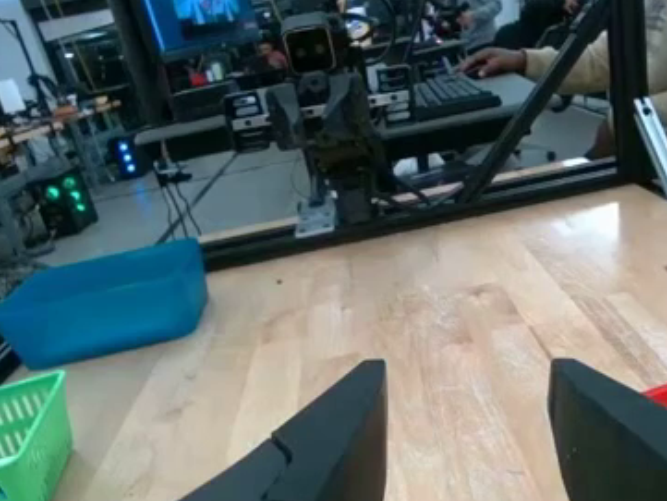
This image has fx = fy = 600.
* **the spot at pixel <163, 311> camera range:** 59.6 cm
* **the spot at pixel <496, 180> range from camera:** 81.0 cm
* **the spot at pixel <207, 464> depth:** 40.4 cm
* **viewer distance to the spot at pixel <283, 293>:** 66.0 cm
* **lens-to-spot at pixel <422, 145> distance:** 108.7 cm
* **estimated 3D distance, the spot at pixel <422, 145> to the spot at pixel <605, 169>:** 39.7 cm
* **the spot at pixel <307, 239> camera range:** 76.7 cm
